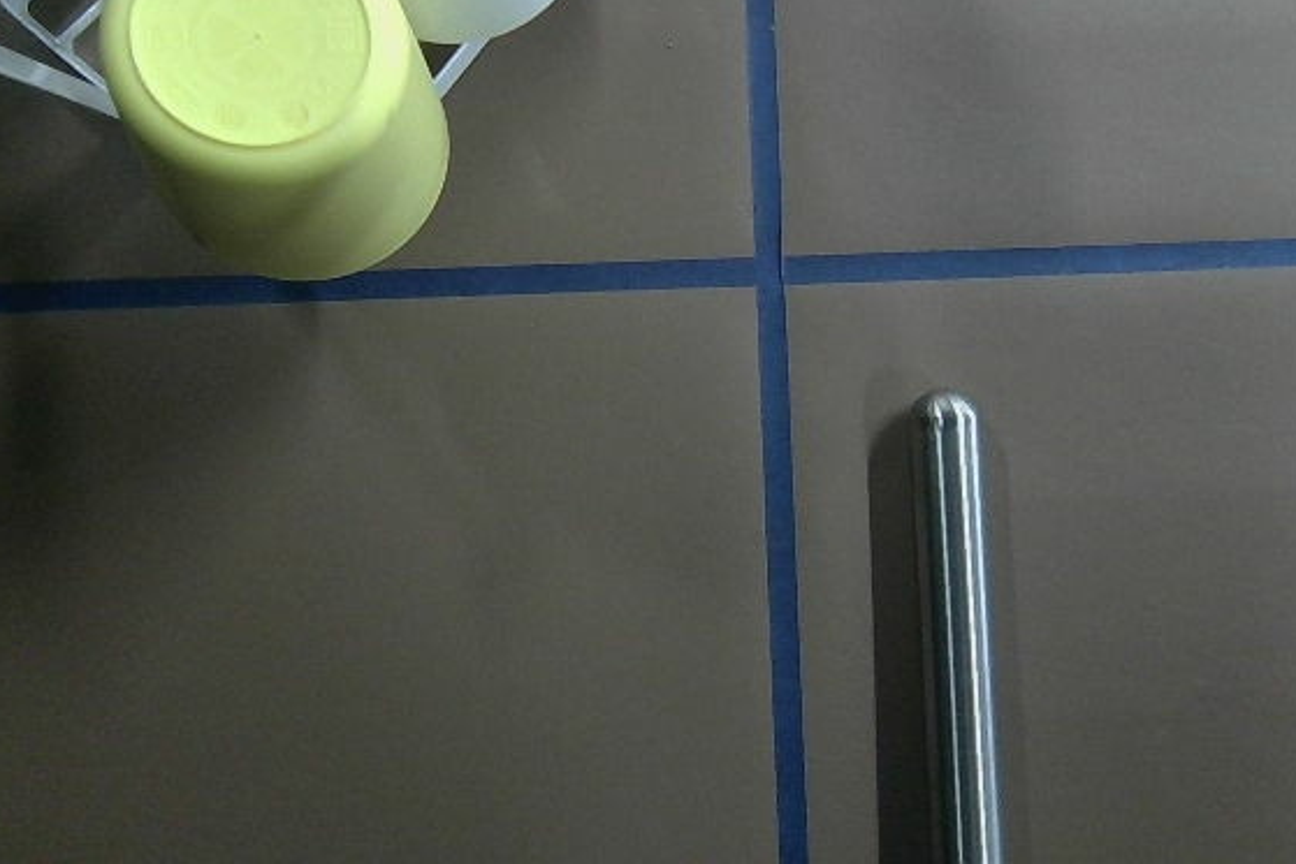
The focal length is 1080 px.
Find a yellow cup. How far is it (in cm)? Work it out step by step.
Pixel: (265, 70)
Opposite edges: (144, 157), (408, 26)
Size in pixels = sqrt((408 - 144)**2 + (157 - 26)**2) = 295 px
Actual size ~ 5.8 cm
Distance = focal length * actual size / size in pixels = 1080 * 5.8 / 295 = 21.2 cm
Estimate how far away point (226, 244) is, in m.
0.255
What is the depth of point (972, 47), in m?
0.373
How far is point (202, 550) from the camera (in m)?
0.358
